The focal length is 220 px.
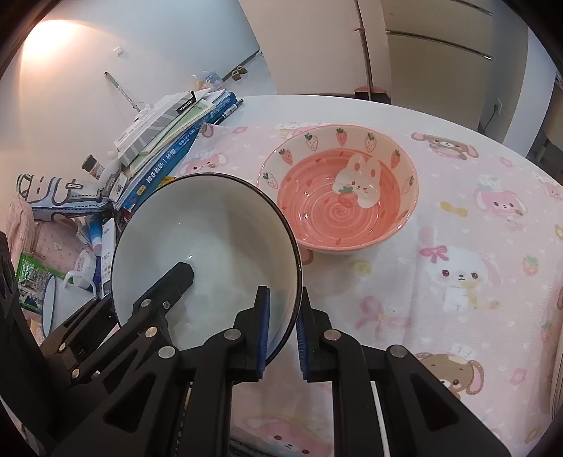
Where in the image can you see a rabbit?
[366, 188]

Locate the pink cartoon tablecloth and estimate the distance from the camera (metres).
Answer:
(457, 246), 0.151 metres

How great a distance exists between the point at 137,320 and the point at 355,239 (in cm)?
17.0

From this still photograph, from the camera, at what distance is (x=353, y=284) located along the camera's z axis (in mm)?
170

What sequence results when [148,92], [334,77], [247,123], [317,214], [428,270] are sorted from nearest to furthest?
[428,270], [317,214], [247,123], [334,77], [148,92]

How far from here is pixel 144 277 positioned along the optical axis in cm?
12.8

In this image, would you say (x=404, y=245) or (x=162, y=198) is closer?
(x=162, y=198)

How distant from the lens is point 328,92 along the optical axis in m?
1.367

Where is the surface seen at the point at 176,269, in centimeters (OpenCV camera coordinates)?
(-7.0, 2.2, 13.2)

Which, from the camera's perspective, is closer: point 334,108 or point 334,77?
point 334,108

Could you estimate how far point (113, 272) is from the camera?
10.9 cm

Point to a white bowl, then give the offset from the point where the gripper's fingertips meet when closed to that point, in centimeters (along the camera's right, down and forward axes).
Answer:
(204, 239), offset (-5.5, -3.5, 1.6)

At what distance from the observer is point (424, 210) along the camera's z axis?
0.579 feet

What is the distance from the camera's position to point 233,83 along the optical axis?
2.255m

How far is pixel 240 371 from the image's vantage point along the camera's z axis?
2.47 inches

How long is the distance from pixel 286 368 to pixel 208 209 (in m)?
0.137

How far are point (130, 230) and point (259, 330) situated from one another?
0.347 feet

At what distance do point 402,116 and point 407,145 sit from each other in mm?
67

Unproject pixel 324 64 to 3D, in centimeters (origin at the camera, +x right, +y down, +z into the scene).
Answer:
(30.1, -120.3, 113.6)

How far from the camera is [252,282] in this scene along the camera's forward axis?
0.462 feet
